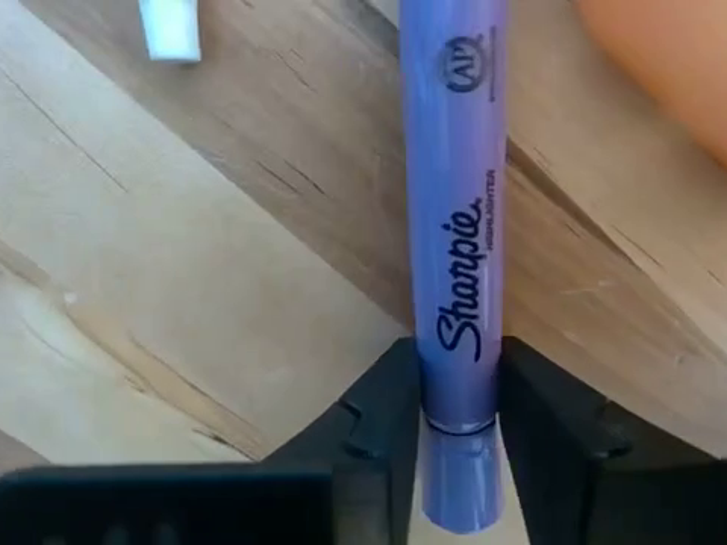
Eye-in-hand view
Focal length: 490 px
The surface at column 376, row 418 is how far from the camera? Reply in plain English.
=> Relative to the camera, the surface at column 376, row 418 sits at a depth of 6.8 centimetres.
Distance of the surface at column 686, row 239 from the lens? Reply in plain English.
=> The estimated depth of the surface at column 686, row 239 from the camera is 9.3 centimetres.
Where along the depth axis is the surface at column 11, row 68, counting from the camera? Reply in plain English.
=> The distance between the lens and the surface at column 11, row 68 is 10.2 centimetres.
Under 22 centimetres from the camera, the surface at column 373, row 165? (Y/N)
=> Y
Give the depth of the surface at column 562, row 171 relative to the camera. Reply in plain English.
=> The camera is separated from the surface at column 562, row 171 by 9.3 centimetres.
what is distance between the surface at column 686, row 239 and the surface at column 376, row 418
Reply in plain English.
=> The direct distance between the surface at column 686, row 239 and the surface at column 376, row 418 works out to 7.4 centimetres.
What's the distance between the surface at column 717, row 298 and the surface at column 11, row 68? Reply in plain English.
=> The distance from the surface at column 717, row 298 to the surface at column 11, row 68 is 15.0 centimetres.
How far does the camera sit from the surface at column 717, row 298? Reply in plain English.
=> The surface at column 717, row 298 is at a depth of 9.6 centimetres.
